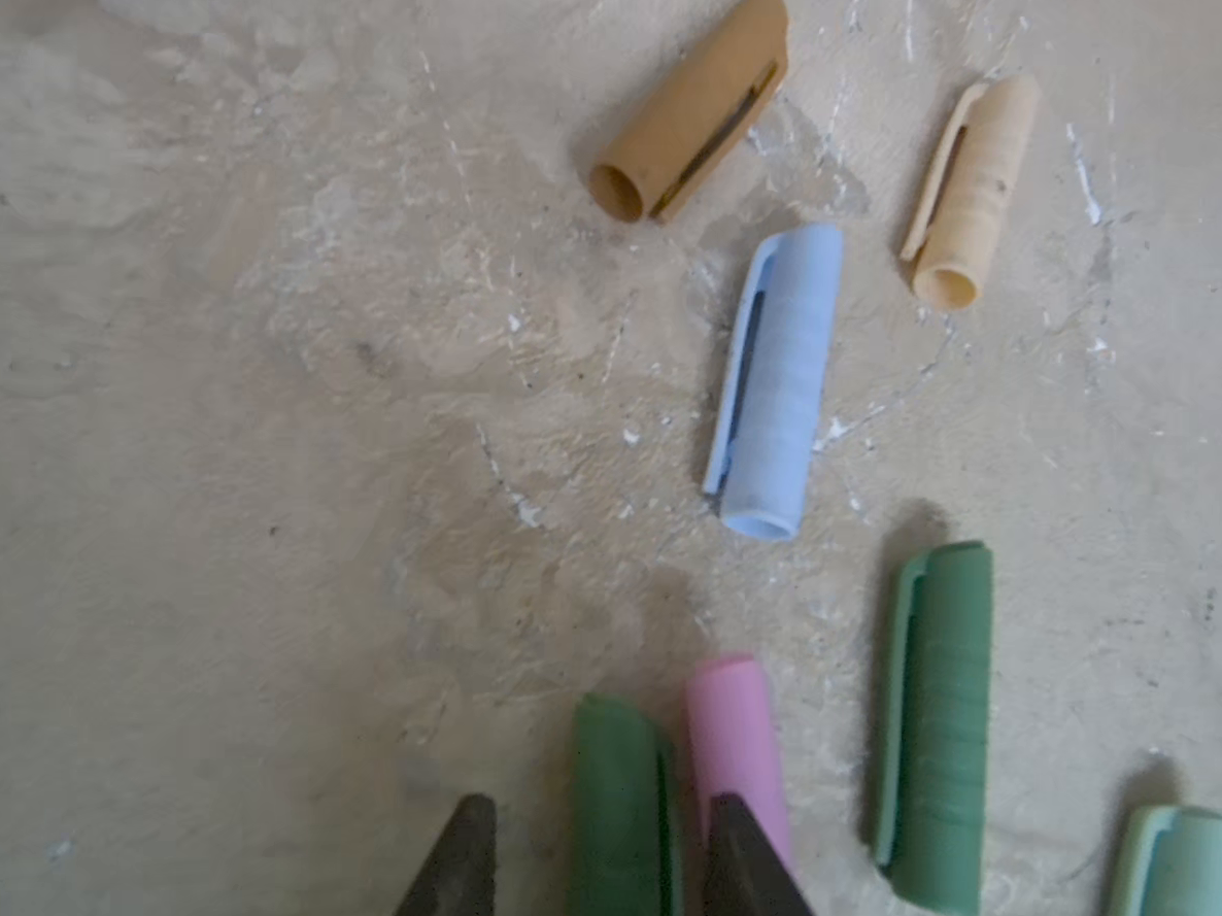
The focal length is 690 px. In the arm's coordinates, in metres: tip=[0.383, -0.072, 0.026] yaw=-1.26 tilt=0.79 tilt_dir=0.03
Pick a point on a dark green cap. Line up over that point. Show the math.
Dark green cap: pixel (621, 905)
Spot straight below the gripper: (584, 838)
Gap right in the picture ≈ 0.005 m
Gap up in the picture ≈ -0.008 m
Picture right, in the arm's axes = (cos(yaw), sin(yaw)) = (cos(-1.26), sin(-1.26)) = (0.306, -0.952)
Picture up, in the arm's axes = (-sin(yaw), cos(yaw)) = (0.952, 0.306)
Move = gap right * picture right + gap up * picture up = 0.005 * (0.306, -0.952) + (-0.008) * (0.952, 0.306) = (-0.006, -0.007) m
Goal = tip + move = (0.383, -0.072) + (-0.006, -0.007) = (0.377, -0.079) m
Length of the move = sqrt((-0.006)^2 + (-0.007)^2) = 0.009 m
Already lined up (within 0.02 m)? 0.009 < 0.02, so yes
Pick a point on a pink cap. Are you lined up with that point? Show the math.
Pink cap: pixel (735, 735)
Spot straight below the gripper: (584, 838)
Gap right in the picture ≈ 0.023 m
Gap up in the picture ≈ 0.013 m
Picture right, in the arm's axes = (cos(yaw), sin(yaw)) = (cos(-1.26), sin(-1.26)) = (0.306, -0.952)
Picture up, in the arm's axes = (-sin(yaw), cos(yaw)) = (0.952, 0.306)
Move = gap right * picture right + gap up * picture up = 0.023 * (0.306, -0.952) + 0.013 * (0.952, 0.306) = (0.019, -0.018) m
Goal = tip + move = (0.383, -0.072) + (0.019, -0.018) = (0.402, -0.090) m
Length of the move = sqrt(0.019^2 + (-0.018)^2) = 0.026 m
Lined up (within 0.02 m)? 0.026 >= 0.02, so no
